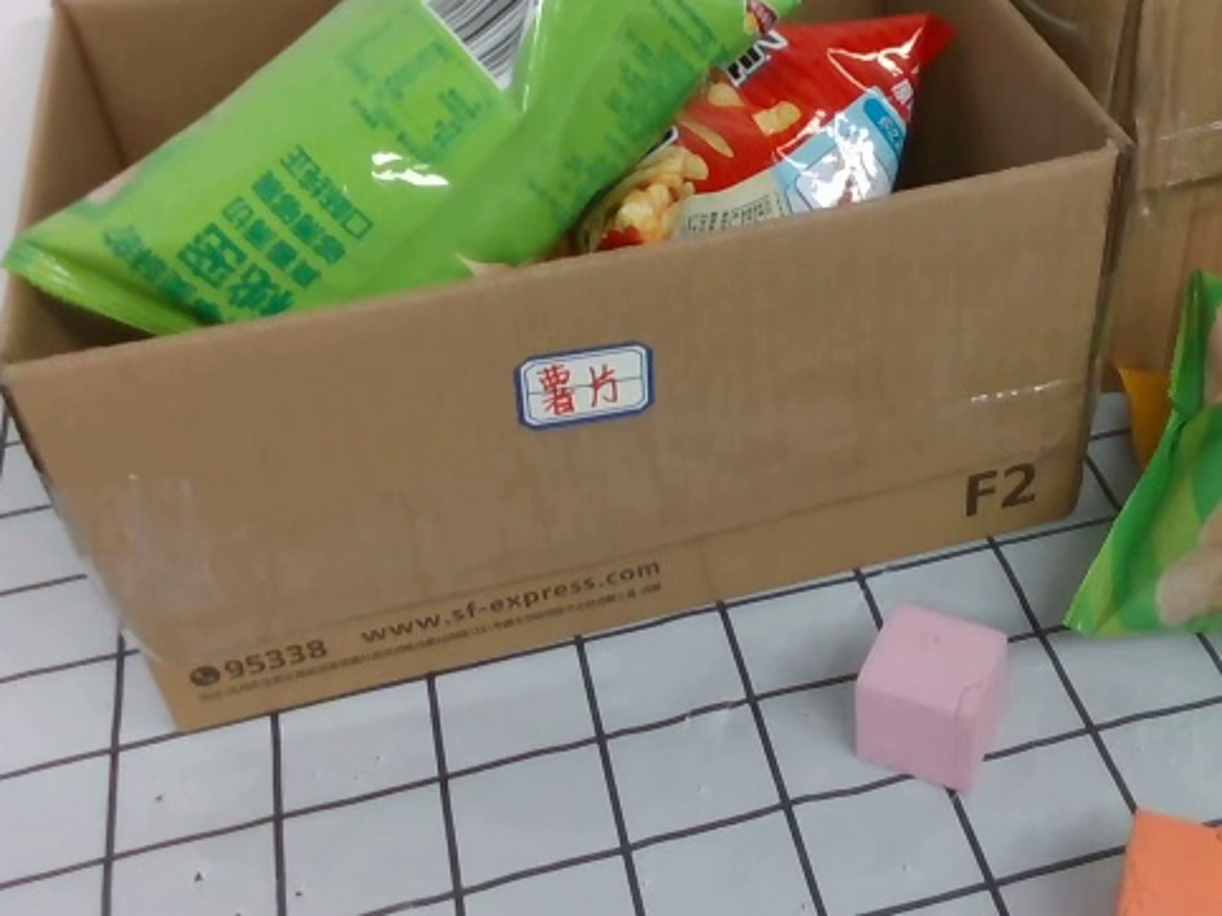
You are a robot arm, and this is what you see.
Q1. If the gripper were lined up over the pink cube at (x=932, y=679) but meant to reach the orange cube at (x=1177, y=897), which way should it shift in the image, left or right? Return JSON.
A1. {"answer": "right"}

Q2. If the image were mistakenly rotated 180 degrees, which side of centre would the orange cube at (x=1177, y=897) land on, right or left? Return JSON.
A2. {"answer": "left"}

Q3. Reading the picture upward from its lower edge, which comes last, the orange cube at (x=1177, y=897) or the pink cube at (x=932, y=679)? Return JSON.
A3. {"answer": "the pink cube"}

